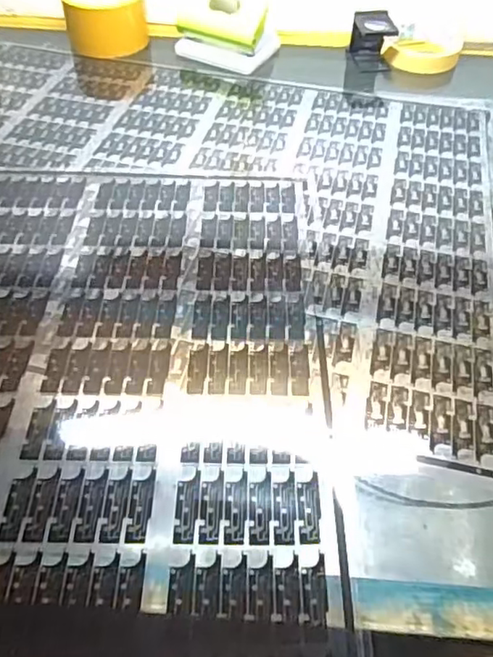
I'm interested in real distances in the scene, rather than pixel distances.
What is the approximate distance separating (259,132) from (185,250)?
175 millimetres

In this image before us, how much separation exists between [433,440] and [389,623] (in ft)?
0.33

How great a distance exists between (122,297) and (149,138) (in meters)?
0.20

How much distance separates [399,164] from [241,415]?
29.7 centimetres

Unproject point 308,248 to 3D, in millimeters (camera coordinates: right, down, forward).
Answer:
(48, -62, 437)

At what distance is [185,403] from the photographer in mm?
351

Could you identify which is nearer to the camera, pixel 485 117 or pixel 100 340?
pixel 100 340

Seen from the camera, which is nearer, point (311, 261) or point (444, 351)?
point (444, 351)

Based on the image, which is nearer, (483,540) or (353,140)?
(483,540)

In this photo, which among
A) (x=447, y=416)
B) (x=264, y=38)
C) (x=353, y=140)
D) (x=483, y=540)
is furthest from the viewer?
(x=264, y=38)

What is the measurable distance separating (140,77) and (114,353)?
1.211ft

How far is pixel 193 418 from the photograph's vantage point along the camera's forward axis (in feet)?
1.13

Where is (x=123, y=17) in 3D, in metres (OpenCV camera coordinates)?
(-0.138, -0.349, 0.621)

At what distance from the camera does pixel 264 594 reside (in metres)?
0.29

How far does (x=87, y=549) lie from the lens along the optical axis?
0.983ft

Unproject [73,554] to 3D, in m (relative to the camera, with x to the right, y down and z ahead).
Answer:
(-0.086, 0.112, 0.298)

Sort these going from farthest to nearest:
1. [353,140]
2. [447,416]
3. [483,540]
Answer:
[353,140] → [483,540] → [447,416]

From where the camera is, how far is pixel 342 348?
0.38 meters

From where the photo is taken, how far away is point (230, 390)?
35.7 centimetres

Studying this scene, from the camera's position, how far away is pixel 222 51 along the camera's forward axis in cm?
62.0

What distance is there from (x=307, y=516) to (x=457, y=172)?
0.35 metres

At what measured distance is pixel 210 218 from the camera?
1.500 feet

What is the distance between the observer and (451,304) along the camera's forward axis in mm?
405
